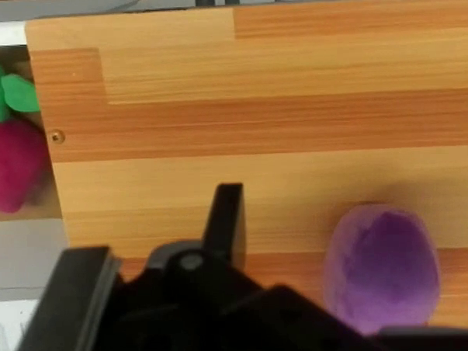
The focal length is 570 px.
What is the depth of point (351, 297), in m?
0.274
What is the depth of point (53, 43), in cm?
28.9
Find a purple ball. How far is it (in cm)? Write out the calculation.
Position in the image: (390, 274)
Endpoints: (323, 269), (439, 269)
Size in the image = 439 - 323 = 116 px
Physical size ~ 5.9 cm
Distance = focal length * physical size / size in the image = 570 * 5.9 / 116 = 29.0 cm
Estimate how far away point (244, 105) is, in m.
0.297
